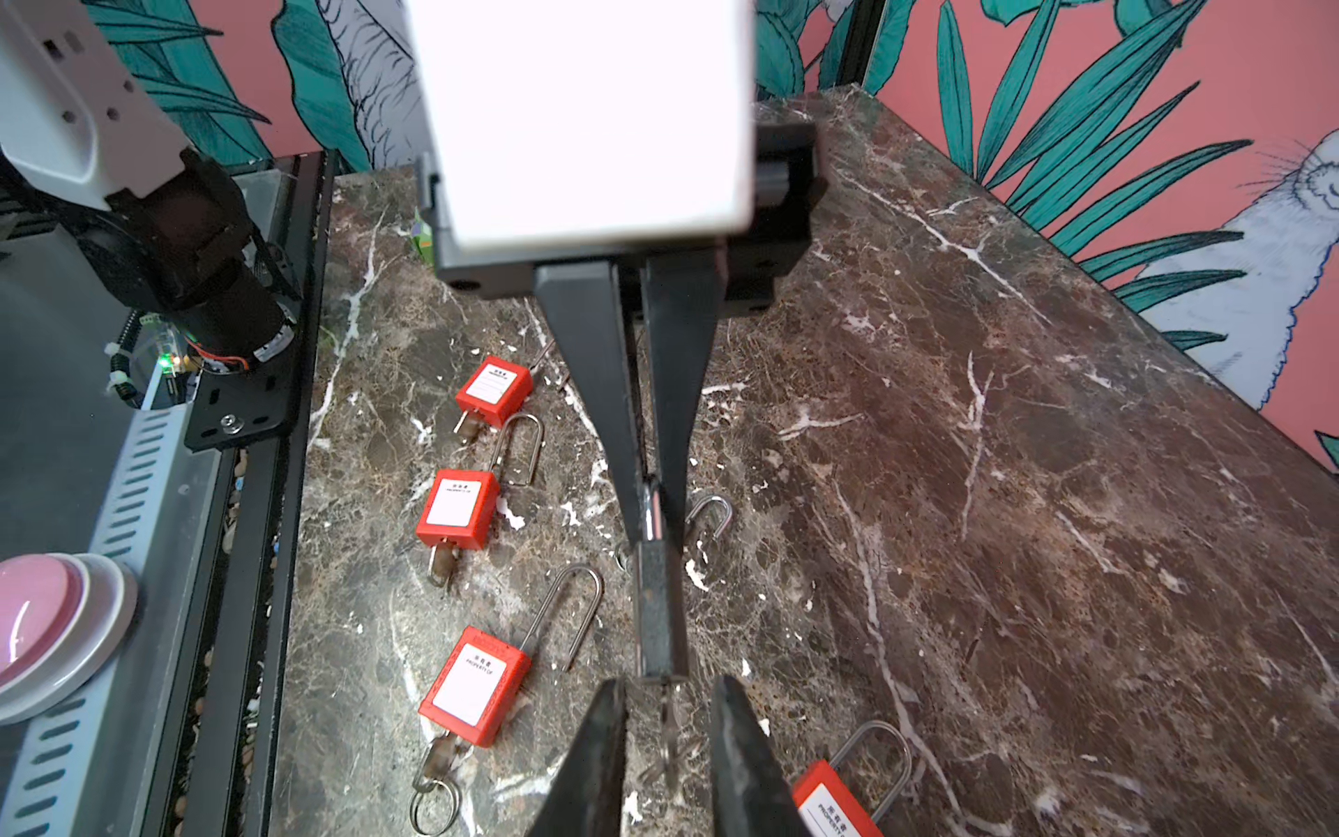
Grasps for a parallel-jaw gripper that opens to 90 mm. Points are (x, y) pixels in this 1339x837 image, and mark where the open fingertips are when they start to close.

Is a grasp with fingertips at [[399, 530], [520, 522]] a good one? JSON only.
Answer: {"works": true}

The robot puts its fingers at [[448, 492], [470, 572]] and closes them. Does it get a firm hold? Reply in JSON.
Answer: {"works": false, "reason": "finger_hits_object"}

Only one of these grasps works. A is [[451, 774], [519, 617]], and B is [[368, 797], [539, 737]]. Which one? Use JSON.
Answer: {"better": "A", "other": "slips"}

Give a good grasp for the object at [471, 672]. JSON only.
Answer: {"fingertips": [[438, 663], [528, 711]]}

